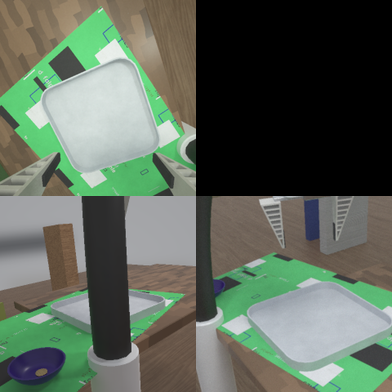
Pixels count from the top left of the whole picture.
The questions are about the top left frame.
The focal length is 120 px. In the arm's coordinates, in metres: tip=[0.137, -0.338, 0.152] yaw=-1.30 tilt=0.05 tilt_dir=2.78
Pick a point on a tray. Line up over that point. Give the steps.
Tray: pixel (102, 116)
Going straight down, the gripper lands at: (106, 110)
Error right in the image ~ -0.012 m
Error up in the image ~ -0.015 m
Image right, in the arm's axes = (cos(yaw), sin(yaw)) = (cos(-1.30), sin(-1.30)) = (0.267, -0.964)
Image up, in the arm's axes = (-sin(yaw), cos(yaw)) = (0.964, 0.267)
Move = error right * image right + error up * image up = -0.012 * (0.267, -0.964) + (-0.015) * (0.964, 0.267) = (-0.018, 0.008) m
Goal = tip + move = (0.137, -0.338) + (-0.018, 0.008) = (0.119, -0.330) m
Length of the move = sqrt((-0.018)**2 + 0.008**2) = 0.01970 m
Lined up before the move (within 0.02 m)? 0.01970 < 0.02, so yes
